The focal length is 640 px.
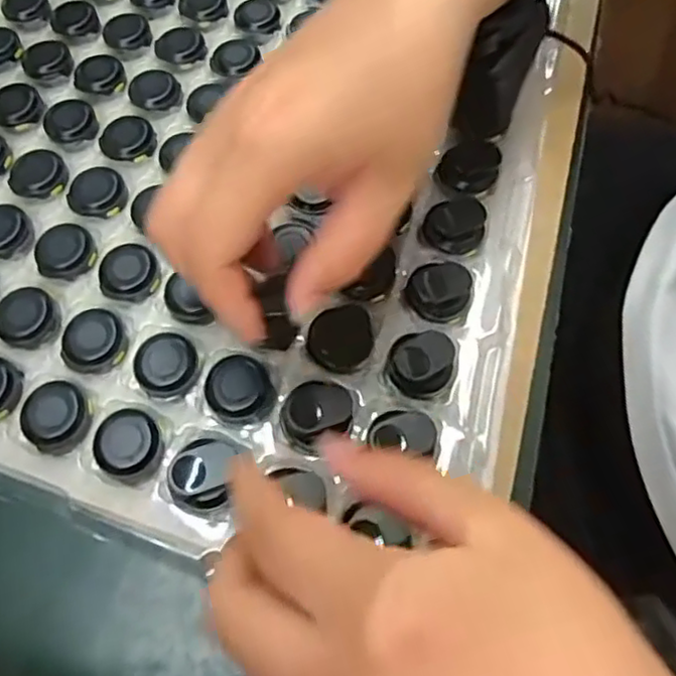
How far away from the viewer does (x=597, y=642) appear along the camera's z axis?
187mm

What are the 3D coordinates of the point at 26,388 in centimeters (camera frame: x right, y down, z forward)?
(-14.3, 2.1, 28.7)

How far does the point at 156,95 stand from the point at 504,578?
293 mm

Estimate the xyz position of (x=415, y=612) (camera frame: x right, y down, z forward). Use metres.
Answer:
(0.016, 0.062, 0.170)

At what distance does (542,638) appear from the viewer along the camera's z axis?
0.183 meters

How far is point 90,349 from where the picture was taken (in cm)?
29.3

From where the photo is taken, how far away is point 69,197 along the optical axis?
322 millimetres

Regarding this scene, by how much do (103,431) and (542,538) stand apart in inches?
7.06

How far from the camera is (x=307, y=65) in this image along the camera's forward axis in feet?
0.646

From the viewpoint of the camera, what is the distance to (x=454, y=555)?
0.616ft

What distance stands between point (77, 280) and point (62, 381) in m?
0.051

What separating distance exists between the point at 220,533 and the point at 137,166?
192 millimetres

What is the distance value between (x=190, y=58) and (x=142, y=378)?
7.75 inches

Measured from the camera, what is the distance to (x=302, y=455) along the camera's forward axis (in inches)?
11.36

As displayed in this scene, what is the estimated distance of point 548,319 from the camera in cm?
33.8

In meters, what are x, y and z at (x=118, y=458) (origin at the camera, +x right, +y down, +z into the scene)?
(-0.096, 0.049, 0.279)

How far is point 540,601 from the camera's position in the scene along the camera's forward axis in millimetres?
189
